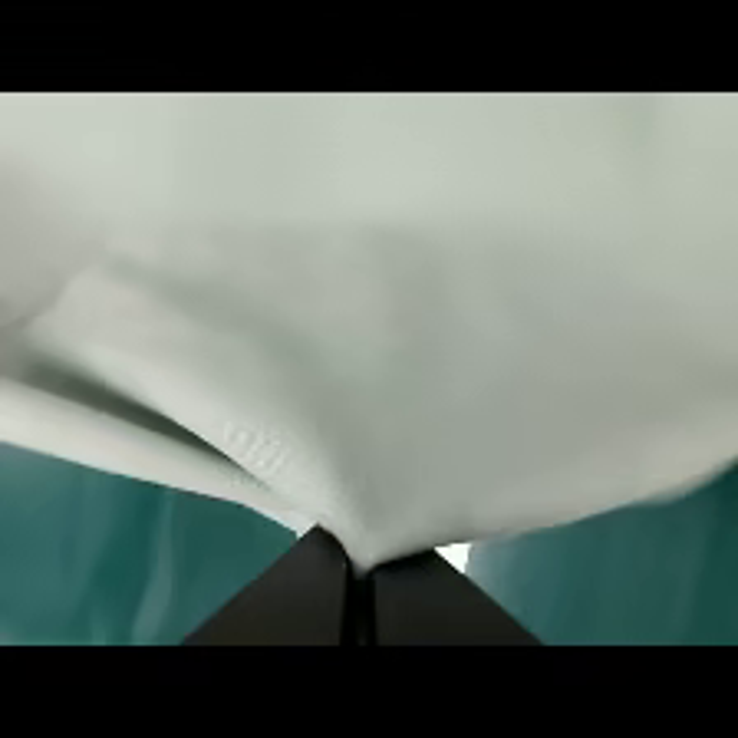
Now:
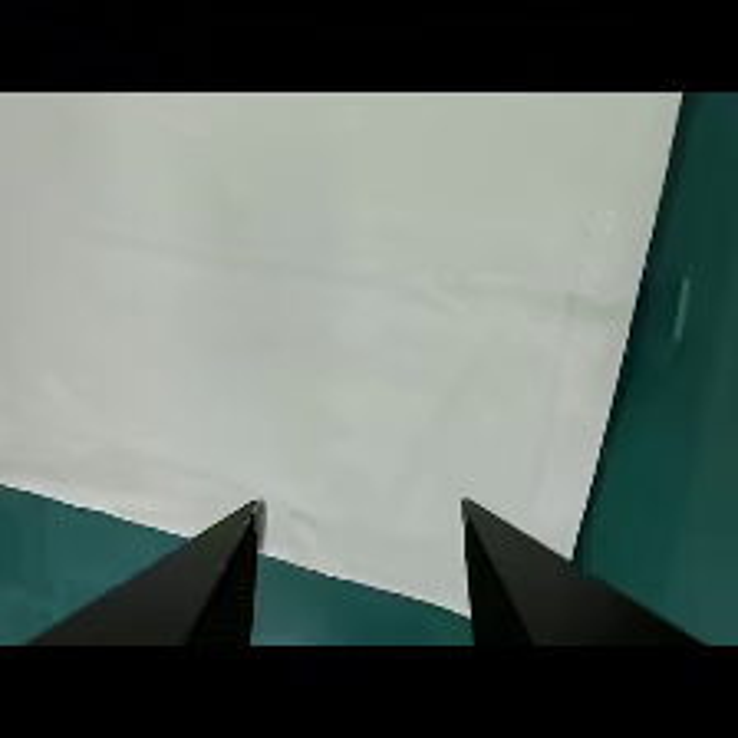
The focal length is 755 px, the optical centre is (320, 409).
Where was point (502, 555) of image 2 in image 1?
on the gripper
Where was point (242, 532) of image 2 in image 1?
on the gripper
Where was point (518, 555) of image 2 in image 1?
on the gripper
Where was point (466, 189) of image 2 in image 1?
out of view
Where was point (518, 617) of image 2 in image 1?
on the gripper
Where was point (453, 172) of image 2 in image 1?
out of view
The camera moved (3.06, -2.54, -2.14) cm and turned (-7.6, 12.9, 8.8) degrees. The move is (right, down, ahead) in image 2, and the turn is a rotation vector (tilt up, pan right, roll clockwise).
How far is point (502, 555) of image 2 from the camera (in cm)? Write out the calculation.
Same point in image 1: it moves with the camera, so can't triangulate
Depth: about 14.4 cm
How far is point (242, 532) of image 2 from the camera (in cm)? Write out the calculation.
Same point in image 1: it moves with the camera, so can't triangulate
Depth: about 14.7 cm
